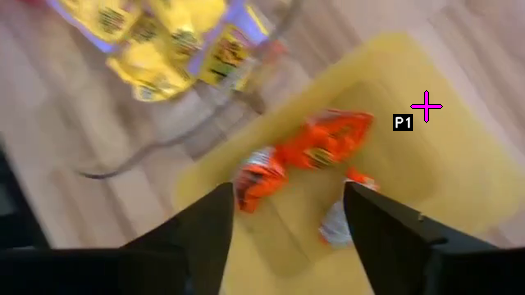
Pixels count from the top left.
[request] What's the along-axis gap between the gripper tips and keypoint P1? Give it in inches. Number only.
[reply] 4.6
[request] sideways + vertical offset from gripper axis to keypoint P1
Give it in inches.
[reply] 4.7 to the right and 0.4 up
